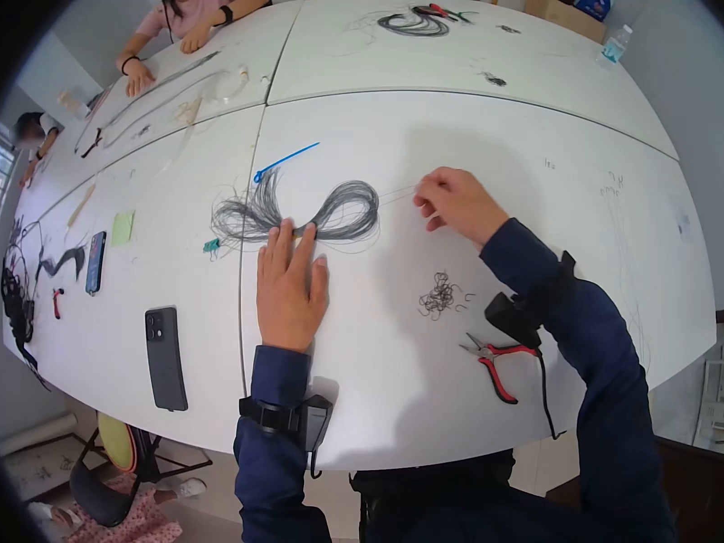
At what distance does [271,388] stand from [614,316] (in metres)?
0.39

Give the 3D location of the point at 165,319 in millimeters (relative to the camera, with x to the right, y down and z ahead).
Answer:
(-314, 71, 354)

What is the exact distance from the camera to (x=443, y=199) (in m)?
0.27

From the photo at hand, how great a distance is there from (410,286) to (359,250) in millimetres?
80

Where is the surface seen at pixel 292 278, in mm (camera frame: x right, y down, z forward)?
(-83, 8, 322)

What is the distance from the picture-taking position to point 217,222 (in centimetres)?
39.0

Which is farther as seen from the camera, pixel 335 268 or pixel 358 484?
pixel 358 484

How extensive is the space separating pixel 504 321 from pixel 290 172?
0.35 metres

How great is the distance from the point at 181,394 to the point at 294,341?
23.4 cm

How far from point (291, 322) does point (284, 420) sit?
116mm

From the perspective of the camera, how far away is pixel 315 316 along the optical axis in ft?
1.05

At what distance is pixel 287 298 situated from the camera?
1.021 ft

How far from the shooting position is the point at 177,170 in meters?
0.41

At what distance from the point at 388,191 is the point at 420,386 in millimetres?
262

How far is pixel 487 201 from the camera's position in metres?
0.26

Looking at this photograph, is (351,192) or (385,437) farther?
(351,192)

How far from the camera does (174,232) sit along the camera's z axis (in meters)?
0.39

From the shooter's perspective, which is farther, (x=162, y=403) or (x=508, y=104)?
(x=508, y=104)

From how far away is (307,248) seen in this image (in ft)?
1.13

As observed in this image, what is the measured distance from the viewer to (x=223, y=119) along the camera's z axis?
43.2 cm

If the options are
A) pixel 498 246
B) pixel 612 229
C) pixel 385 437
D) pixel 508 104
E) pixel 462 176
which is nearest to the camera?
pixel 498 246

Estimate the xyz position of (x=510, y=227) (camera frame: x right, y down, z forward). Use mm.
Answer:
(149, -46, 250)

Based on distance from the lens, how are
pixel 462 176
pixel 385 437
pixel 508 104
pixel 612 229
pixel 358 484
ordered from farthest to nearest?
1. pixel 358 484
2. pixel 508 104
3. pixel 612 229
4. pixel 385 437
5. pixel 462 176
